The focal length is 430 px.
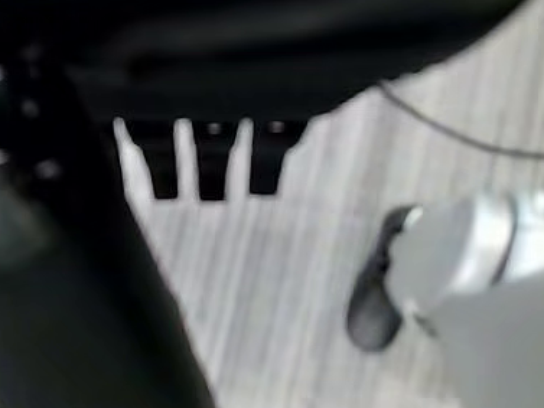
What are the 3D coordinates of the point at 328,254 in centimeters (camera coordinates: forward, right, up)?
(62.0, 7.6, -7.0)

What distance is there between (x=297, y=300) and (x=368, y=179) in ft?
0.639

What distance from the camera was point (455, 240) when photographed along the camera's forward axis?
0.277 m

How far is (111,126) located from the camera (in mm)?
137

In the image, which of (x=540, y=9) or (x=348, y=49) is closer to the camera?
(x=348, y=49)

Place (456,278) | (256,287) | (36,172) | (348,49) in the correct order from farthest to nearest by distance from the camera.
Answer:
1. (256,287)
2. (456,278)
3. (348,49)
4. (36,172)

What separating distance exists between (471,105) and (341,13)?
0.638 meters

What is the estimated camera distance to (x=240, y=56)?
2.66 inches

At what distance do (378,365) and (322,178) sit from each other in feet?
0.873

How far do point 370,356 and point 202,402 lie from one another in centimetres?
59.7

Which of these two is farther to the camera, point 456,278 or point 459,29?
point 456,278

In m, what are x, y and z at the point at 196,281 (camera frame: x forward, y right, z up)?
(0.633, -0.112, -0.115)

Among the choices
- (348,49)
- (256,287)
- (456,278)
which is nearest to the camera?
(348,49)

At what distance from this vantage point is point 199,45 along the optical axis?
0.208ft

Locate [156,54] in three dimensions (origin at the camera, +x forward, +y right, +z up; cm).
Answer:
(6.3, -1.7, 2.2)

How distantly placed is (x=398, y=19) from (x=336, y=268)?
1.859 ft

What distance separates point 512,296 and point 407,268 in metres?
0.173

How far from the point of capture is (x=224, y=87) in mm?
75

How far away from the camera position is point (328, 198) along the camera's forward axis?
62.4 cm

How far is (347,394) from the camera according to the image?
0.616m

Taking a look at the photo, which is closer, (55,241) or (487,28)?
(55,241)

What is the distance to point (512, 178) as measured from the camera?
0.631 meters

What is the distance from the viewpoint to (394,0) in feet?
0.214
